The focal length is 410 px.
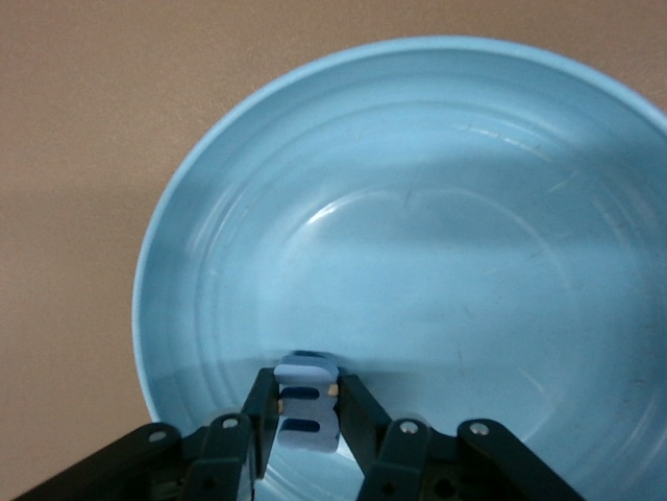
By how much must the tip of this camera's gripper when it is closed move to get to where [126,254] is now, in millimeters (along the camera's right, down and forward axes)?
(-79, -63, 6)

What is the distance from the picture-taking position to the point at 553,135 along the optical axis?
123mm

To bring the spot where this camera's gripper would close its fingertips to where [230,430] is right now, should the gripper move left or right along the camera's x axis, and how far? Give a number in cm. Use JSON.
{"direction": "left", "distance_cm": 2.0}

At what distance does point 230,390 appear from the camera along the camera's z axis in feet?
0.54

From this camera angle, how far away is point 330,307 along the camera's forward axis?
0.15 metres

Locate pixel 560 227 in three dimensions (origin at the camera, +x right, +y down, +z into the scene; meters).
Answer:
(0.075, -0.009, 0.134)

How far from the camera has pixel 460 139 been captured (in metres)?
0.13

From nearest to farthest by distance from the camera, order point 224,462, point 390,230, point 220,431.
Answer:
point 224,462 < point 220,431 < point 390,230

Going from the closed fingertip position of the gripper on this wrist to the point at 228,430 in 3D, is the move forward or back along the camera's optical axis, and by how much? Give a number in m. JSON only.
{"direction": "back", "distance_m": 0.050}

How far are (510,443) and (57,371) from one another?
0.643 feet

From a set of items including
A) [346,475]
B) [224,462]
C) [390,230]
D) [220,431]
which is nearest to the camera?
[224,462]

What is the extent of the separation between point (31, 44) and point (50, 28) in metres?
0.01

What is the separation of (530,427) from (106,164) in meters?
0.20

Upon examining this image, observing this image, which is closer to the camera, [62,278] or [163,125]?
[163,125]

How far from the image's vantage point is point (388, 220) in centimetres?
14.4

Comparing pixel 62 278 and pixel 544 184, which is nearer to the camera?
pixel 544 184

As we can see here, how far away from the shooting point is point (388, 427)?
11.6cm

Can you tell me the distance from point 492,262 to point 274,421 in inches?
3.86

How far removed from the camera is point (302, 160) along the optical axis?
0.461ft

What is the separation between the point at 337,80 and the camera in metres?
0.12

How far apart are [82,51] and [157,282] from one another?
0.10 metres

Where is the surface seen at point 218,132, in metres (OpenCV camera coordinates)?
(-0.037, -0.038, 0.124)

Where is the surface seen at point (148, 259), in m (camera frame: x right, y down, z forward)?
(-0.065, 0.002, 0.139)

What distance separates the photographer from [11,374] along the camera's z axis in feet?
0.64

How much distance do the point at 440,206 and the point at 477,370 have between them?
6.3 cm

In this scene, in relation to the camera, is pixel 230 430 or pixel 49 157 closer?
pixel 230 430

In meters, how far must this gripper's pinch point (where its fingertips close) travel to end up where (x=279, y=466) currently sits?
0.03
